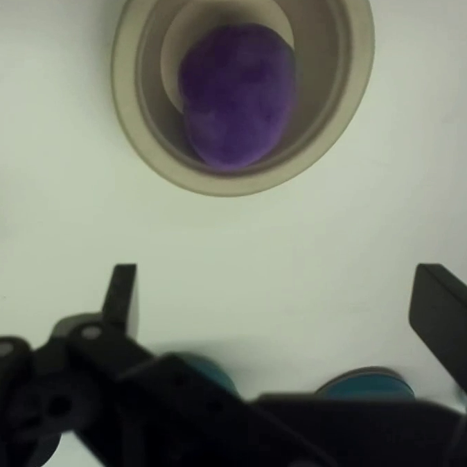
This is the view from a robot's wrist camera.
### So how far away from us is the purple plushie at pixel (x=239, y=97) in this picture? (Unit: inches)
10.6

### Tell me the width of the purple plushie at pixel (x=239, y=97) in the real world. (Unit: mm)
63

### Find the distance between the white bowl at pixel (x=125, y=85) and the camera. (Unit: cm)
28.2

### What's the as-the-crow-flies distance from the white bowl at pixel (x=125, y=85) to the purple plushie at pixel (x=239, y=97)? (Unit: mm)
63

